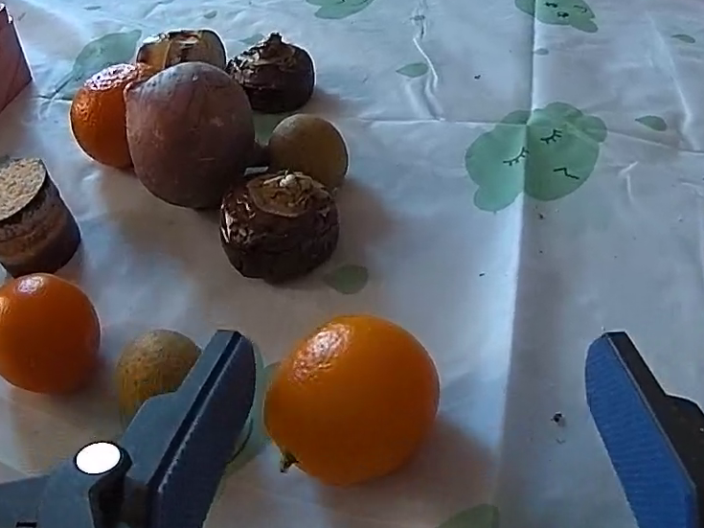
1. To set a cup down as far from the small tan fruit at (154, 367) as possible, which side of the image should it go on, right or left? Answer in JSON.
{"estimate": "right"}
2. If the image were cropped to keep only x < width / 2, would the small tan fruit at (154, 367) be cut out? Answer in JSON.
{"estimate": "no"}
3. Is the orange at (353, 396) the wrong answer to 'which is more to the left in this image, the orange at (353, 396) or the large brown-purple fruit at (188, 132)?'
Answer in JSON.
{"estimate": "yes"}
4. If x were measured rightward from the left edge, which of the large brown-purple fruit at (188, 132) and the image centre would have the higher x, the centre or the object? Answer in JSON.
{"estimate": "the centre"}
